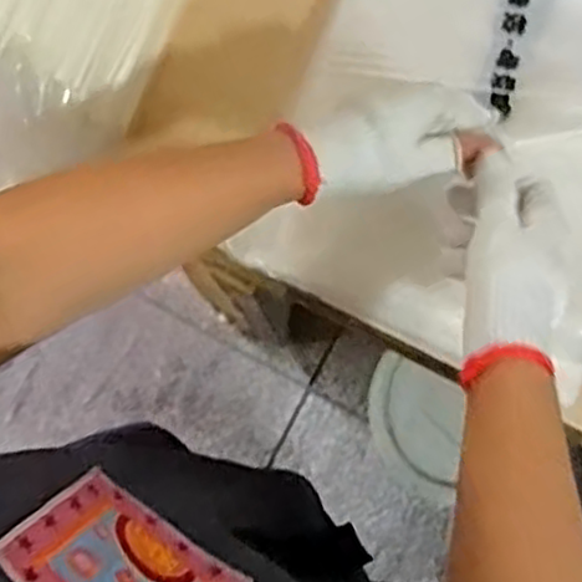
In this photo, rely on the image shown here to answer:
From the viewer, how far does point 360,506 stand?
4.552ft

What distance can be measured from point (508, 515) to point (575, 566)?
0.037 meters

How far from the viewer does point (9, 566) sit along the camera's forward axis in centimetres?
29.4

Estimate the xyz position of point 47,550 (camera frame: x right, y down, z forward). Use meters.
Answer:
(-0.083, 0.085, 0.310)

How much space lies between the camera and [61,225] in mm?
450

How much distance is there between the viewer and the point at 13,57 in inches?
18.73

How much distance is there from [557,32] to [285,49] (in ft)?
0.766

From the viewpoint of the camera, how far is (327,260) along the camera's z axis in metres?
0.622

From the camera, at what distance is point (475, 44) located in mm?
641

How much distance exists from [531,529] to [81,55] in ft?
1.339

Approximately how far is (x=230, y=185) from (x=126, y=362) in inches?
42.86

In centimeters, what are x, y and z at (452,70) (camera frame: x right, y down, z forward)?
(13.0, -17.8, 62.5)

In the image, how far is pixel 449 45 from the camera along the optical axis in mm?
640

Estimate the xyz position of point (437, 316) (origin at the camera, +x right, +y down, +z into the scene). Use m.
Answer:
(0.107, 0.016, 0.598)

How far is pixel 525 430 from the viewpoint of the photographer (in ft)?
1.411

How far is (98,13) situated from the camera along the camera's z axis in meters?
0.556
